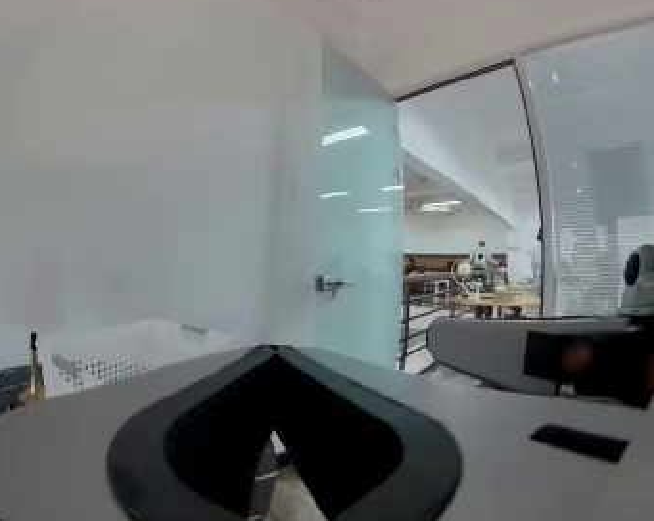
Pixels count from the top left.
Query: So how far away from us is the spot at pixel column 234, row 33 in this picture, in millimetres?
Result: ~1061 mm
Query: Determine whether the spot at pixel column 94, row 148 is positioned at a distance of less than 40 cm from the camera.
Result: no
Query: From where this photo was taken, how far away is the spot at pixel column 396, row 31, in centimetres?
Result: ~192.4 cm
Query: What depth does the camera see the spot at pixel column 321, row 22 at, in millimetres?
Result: ~1763 mm
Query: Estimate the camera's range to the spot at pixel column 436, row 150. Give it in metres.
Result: ~2.973 m
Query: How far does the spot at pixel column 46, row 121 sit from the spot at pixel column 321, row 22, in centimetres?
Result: ~204.0 cm
